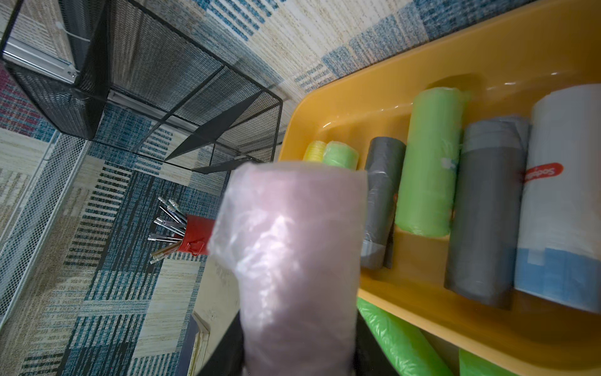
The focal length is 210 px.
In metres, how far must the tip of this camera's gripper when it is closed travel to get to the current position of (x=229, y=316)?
0.471

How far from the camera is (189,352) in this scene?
54.1cm

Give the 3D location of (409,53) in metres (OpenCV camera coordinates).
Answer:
(0.128, -0.140, 0.238)

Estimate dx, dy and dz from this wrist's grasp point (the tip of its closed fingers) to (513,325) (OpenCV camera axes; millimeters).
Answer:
(170, 51, 70)

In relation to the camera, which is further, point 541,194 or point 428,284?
point 428,284

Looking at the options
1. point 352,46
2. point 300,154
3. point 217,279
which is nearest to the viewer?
point 352,46

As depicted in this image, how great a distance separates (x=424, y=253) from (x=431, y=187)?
0.251ft

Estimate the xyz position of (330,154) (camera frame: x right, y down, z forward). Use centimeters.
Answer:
(5.0, -4.3, 31.0)

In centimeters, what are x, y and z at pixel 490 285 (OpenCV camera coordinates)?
(15.2, 7.3, 16.5)

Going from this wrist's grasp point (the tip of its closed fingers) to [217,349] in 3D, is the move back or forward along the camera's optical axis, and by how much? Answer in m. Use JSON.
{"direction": "back", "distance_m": 0.031}

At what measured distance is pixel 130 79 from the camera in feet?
1.621

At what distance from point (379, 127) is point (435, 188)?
0.471 feet

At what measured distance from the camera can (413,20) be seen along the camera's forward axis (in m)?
0.238

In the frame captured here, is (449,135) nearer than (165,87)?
Yes

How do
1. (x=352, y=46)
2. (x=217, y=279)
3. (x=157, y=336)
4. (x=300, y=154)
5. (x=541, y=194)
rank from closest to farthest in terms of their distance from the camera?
(x=541, y=194)
(x=352, y=46)
(x=300, y=154)
(x=217, y=279)
(x=157, y=336)

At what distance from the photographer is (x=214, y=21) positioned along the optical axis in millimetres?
308

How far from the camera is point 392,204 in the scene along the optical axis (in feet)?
0.823

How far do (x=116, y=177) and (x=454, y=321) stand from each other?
2.427 feet

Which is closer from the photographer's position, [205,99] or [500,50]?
[500,50]

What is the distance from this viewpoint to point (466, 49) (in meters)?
0.209

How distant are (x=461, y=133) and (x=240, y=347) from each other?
0.846 ft

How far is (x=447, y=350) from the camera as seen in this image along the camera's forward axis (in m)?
0.197

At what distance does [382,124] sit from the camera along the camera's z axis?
1.047 feet

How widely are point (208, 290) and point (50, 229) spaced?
14.60 inches

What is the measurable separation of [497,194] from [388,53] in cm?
20.8

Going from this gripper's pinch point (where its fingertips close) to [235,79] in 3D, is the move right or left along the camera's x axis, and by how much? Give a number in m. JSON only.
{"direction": "left", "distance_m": 0.118}

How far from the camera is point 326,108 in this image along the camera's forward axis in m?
0.368
